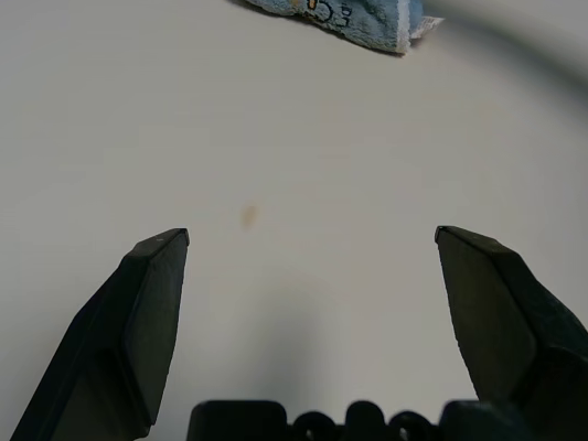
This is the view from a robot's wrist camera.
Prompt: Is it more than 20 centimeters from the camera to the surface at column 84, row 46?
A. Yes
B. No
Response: A

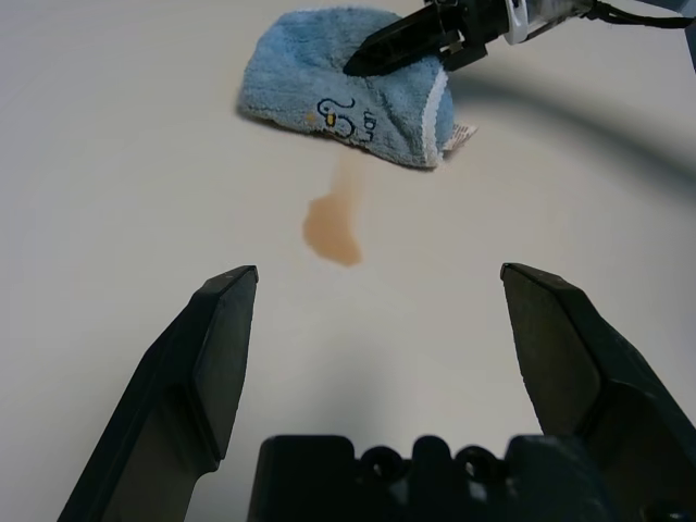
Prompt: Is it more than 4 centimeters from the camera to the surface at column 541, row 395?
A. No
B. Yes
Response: B

